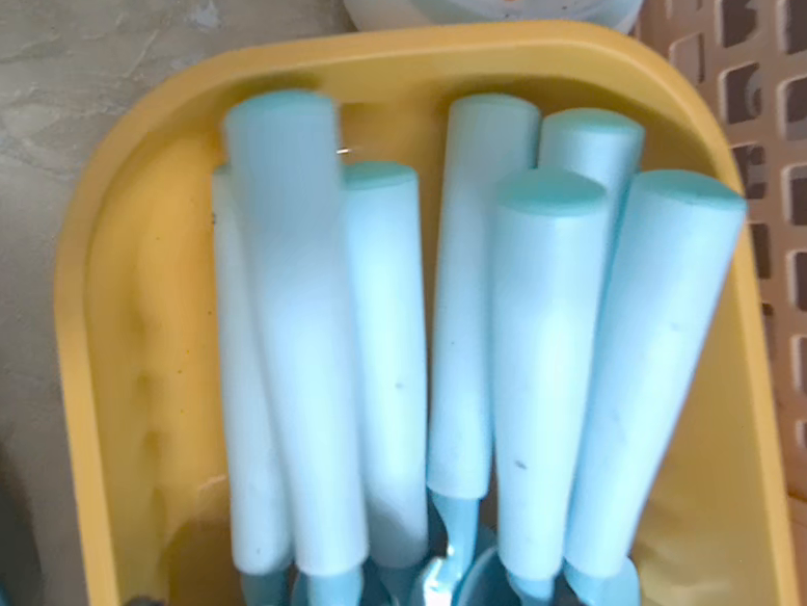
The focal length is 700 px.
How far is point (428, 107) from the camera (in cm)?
17.2
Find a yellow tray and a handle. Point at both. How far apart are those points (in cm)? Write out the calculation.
Yellow tray: pixel (691, 565), depth ≈ 19.6 cm
Handle: pixel (683, 215), depth ≈ 14.9 cm
Difference in the image plane ≈ 9.4 cm
Depth difference = 19.6 − 14.9 = 4.7 cm
Distance = √(difference in the image plane² + depth difference²) = √(9.4² + 4.7²) = 10.5 cm
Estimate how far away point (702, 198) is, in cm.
15.0
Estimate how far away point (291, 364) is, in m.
0.15
